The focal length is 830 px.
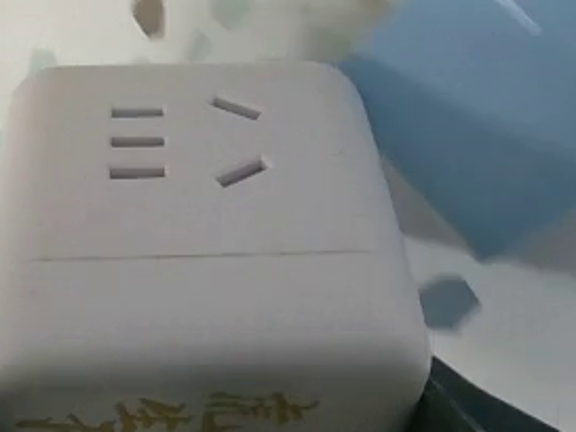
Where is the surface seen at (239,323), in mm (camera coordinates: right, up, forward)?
(-6, -13, 100)

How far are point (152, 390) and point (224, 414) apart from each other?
0.01m

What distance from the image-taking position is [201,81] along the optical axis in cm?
13.5

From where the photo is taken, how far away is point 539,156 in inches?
5.03

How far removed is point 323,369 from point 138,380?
0.02 meters

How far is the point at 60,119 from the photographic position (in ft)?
0.41

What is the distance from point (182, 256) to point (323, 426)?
29 mm

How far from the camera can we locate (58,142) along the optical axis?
0.12 m

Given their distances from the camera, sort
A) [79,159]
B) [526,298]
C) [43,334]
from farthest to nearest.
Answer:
[526,298] → [79,159] → [43,334]

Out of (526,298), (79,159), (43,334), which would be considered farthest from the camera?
(526,298)

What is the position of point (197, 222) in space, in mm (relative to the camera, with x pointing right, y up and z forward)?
(-12, -1, 110)

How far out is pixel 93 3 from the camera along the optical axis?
0.19m

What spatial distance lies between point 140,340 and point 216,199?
0.03m

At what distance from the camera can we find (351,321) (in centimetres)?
10.2

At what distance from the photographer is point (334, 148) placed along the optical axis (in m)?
0.12

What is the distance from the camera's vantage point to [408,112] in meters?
0.14

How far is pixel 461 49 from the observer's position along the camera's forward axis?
0.416 feet

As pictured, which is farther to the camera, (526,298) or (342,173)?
(526,298)

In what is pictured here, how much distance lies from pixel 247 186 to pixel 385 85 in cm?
3.3

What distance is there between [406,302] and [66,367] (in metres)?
0.04

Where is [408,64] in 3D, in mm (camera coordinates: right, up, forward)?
(18, 23, 132)

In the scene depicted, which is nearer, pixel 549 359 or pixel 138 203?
pixel 138 203

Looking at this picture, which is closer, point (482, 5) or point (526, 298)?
point (482, 5)
